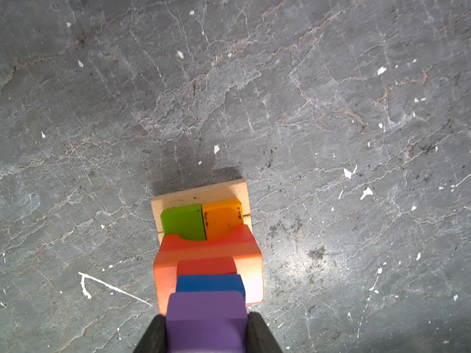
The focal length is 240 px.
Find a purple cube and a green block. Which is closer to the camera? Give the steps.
Purple cube: at (206, 320), depth ≈ 8.3 cm
Green block: at (180, 219), depth ≈ 17.1 cm
Compare the depths: 8.3 < 17.1
Closer to the camera: purple cube
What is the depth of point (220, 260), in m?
0.122
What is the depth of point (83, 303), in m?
0.214
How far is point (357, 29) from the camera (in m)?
0.176
